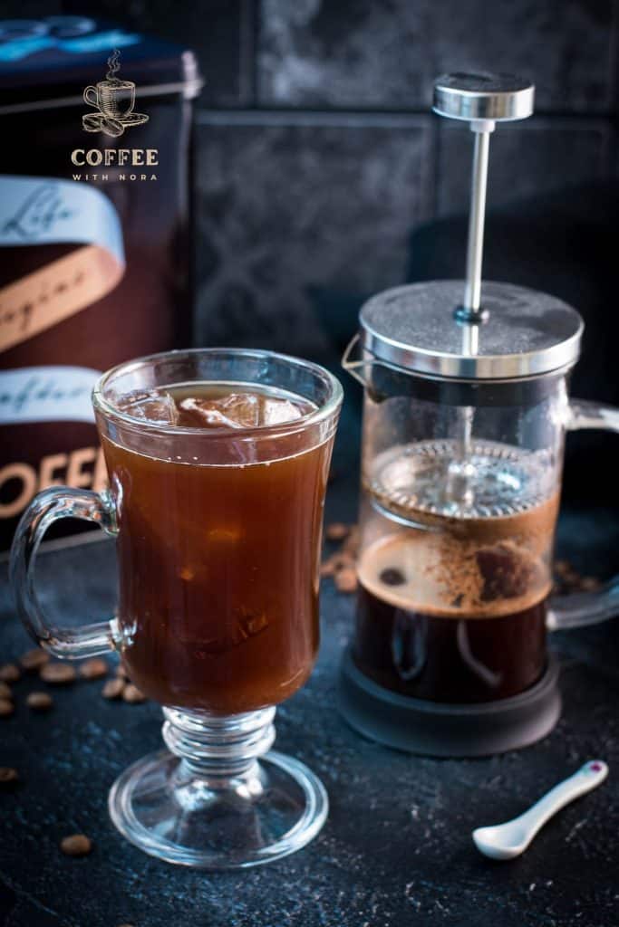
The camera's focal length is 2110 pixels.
Give me the depth of the footed glass mug at pixel (207, 589). Answer in metres.
=> About 0.632 metres from the camera.
Could you tell me whether the mug handle at pixel (26, 564) would fit into a gap 0.02 metres wide? Reply YES or NO.
=> NO
Longest side of the french press black base at pixel (449, 719) — how long (metres)?
=> My estimate is 0.072 metres.
I want to know how far the footed glass mug at pixel (207, 589) is from the french press black base at pixel (449, 719). Answer in metres.
=> My estimate is 0.111 metres.
What does the footed glass mug at pixel (207, 589) measure lengthwise (metres)?
=> It comes to about 0.158 metres.
How long is the mug handle at pixel (26, 564), as best you can tell (metres)?
=> It's 0.053 metres long.
Please estimate the real-world length of the stemmed glass base at pixel (218, 794), taking its longest visible dimension. Answer in metres.
=> Roughly 0.069 metres.
Edge to edge, how wide is the footed glass mug at pixel (207, 589) (metres)?
=> I'd say 0.092 metres.
